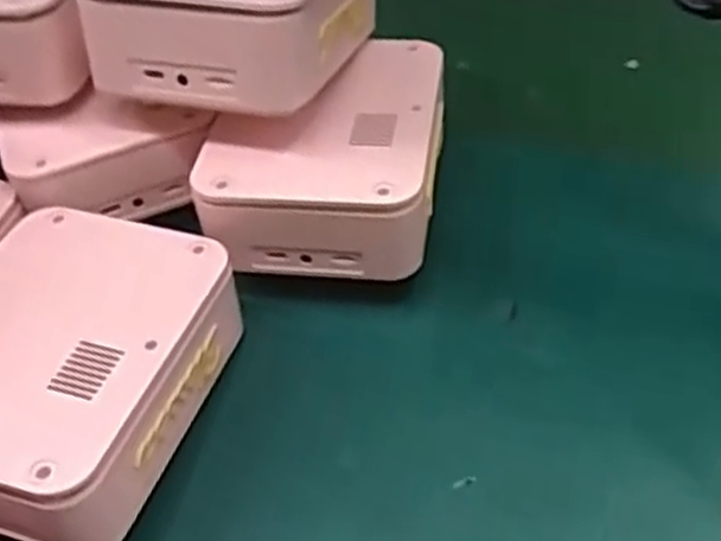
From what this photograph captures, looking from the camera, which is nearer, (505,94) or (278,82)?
(278,82)

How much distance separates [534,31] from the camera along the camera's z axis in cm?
48.2

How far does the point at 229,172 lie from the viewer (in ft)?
1.221

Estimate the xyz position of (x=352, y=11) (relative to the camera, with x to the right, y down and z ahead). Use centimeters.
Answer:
(-0.3, -11.8, 40.5)

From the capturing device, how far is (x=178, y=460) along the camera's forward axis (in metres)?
0.356

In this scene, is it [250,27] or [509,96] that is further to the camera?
[509,96]

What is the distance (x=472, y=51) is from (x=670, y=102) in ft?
0.421

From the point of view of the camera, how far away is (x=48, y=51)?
1.276 ft

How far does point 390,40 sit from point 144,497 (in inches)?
9.44

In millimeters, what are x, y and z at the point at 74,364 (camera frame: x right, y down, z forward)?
(-105, 35, 330)

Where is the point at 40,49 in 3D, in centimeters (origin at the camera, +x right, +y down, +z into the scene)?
(-13.7, -9.5, 38.5)

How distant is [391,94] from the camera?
1.317 ft

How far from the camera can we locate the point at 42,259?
1.223ft

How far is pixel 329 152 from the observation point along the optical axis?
37.8 cm

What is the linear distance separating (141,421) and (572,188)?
0.278 metres

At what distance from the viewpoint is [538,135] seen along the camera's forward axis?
0.489 metres

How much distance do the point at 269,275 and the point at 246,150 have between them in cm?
5.5

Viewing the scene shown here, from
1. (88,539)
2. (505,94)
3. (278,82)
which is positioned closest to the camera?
(88,539)

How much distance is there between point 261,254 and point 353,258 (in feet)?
0.133

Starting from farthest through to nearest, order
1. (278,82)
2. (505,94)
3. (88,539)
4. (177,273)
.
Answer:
(505,94)
(177,273)
(278,82)
(88,539)

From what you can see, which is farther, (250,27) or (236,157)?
(236,157)

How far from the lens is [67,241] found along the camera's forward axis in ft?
1.252

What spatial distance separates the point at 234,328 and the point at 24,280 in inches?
3.39
